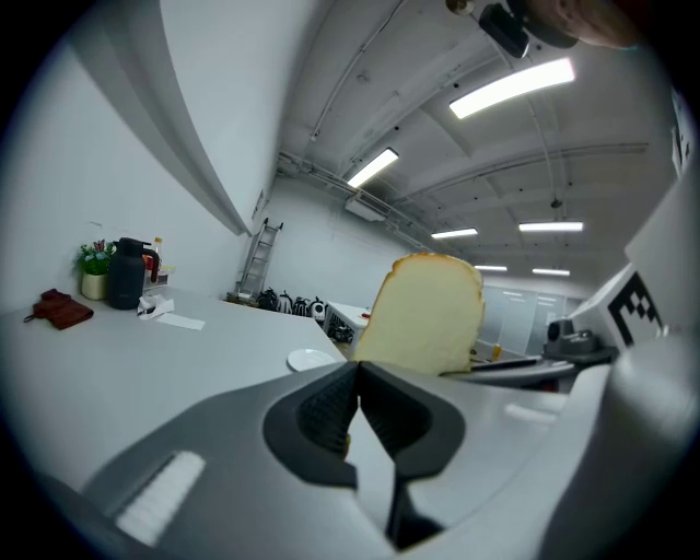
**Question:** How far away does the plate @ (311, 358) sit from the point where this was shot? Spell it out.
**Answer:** four hundred seventy millimetres

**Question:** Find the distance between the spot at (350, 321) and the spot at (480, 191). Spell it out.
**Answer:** three thousand six hundred forty-nine millimetres

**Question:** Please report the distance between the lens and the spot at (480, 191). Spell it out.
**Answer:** two thousand six hundred six millimetres

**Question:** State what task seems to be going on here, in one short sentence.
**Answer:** The gripper seems to be picking up or moving a slice of bread, perhaps to or from the white plate.

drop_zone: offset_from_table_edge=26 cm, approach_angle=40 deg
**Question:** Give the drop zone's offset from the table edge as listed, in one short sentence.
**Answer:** The listed offset from the table edge is 26 cm.

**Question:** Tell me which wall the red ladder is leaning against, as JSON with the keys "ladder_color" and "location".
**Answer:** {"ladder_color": "grey", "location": "against the white wall at the back of the room"}

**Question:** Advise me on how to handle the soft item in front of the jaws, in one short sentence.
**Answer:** Grip it lightly so that it doesn't get squashed or torn.

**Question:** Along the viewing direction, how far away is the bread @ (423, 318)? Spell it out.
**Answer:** one hundred forty-five millimetres

